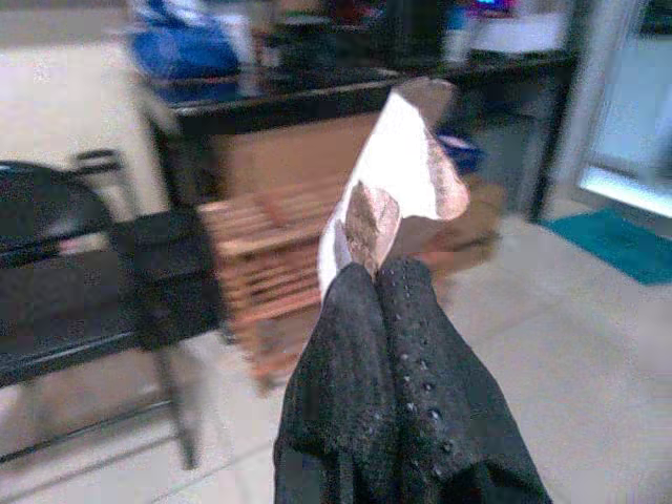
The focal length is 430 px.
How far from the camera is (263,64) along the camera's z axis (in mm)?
1115

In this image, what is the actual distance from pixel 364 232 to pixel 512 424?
2.35 inches

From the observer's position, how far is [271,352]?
1.111m

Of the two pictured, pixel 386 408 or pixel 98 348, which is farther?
pixel 98 348

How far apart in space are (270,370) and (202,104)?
0.628 m

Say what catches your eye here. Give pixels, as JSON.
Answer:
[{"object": "white scrap", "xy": [396, 169]}]

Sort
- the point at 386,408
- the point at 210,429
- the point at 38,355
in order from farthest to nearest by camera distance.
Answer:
1. the point at 210,429
2. the point at 38,355
3. the point at 386,408

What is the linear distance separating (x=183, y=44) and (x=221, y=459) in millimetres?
1022

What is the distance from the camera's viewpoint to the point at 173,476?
89.6 cm

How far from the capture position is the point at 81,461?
0.924m

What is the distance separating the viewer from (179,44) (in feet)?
3.619

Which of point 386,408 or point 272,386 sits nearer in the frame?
point 386,408

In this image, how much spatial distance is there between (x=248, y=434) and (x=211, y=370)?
0.222 m

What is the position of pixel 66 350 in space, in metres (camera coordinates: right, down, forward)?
(-0.479, 0.172, 0.745)

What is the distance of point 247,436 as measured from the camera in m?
0.961

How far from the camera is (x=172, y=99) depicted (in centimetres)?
97.4

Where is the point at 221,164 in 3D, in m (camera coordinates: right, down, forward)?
(-0.284, -0.211, 1.024)

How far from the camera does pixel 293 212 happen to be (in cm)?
96.9
